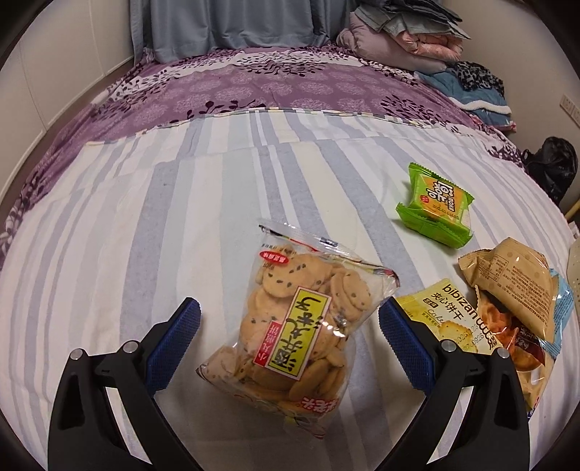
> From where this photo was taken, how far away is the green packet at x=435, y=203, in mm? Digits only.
153
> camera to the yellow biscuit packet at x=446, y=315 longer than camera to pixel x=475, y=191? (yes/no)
no
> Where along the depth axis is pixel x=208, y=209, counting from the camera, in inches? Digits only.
7.0
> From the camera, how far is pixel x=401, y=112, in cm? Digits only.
49.7
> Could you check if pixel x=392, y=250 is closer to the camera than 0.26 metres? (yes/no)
yes
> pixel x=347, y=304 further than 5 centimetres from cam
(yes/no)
yes
